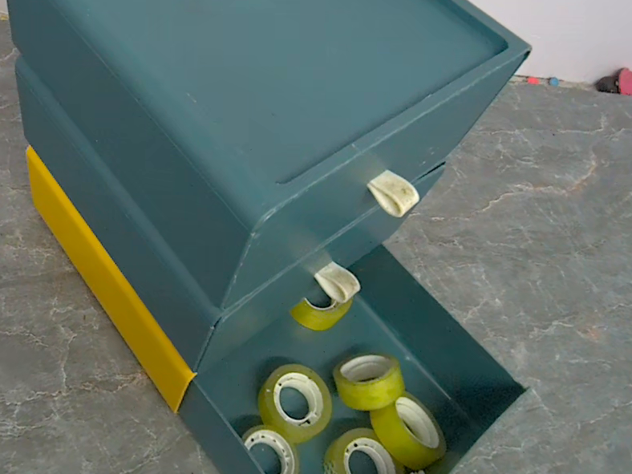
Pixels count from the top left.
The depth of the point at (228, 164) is 205 millimeters.
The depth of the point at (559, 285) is 558 millimeters.
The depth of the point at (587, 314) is 550 millimeters.
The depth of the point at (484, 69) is 283 millimeters.
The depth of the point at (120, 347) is 376 millimeters.
